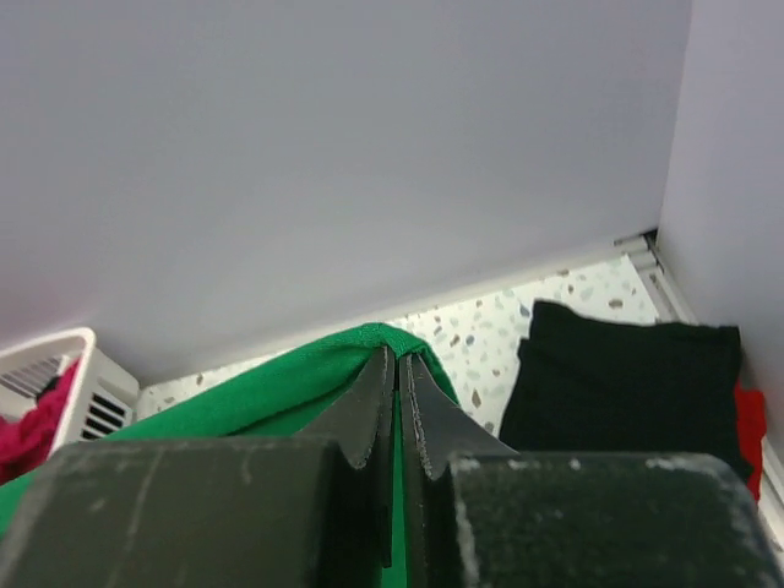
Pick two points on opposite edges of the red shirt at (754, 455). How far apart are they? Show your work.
True size ≈ 12.2 cm
Edges: (749, 390), (758, 500)
Size in pixels = √((758 - 749)² + (500 - 390)²) = 110 px
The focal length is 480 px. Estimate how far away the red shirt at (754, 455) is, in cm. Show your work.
Distance from the camera = focal length · true size / size in pixels = 480 · 12.2 / 110 = 53.2 cm
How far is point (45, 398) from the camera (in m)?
0.718
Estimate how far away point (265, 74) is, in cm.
48.3
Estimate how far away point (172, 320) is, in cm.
77.5
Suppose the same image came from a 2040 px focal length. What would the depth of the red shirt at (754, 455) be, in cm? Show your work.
Distance from the camera = focal length · true size / size in pixels = 2040 · 12.2 / 110 = 226.3 cm
